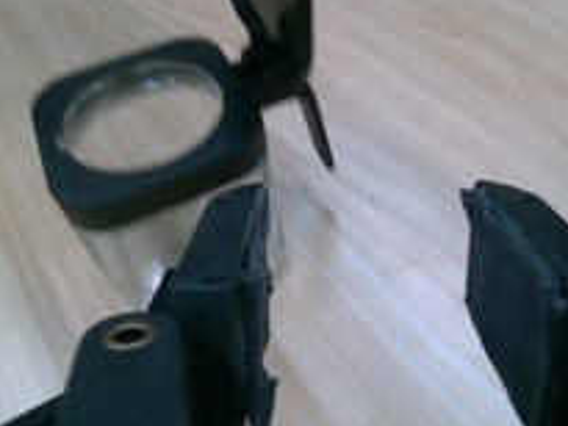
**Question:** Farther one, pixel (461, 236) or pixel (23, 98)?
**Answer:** pixel (23, 98)

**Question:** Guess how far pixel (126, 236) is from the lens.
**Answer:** 203 mm

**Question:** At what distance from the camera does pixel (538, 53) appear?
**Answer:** 334 mm

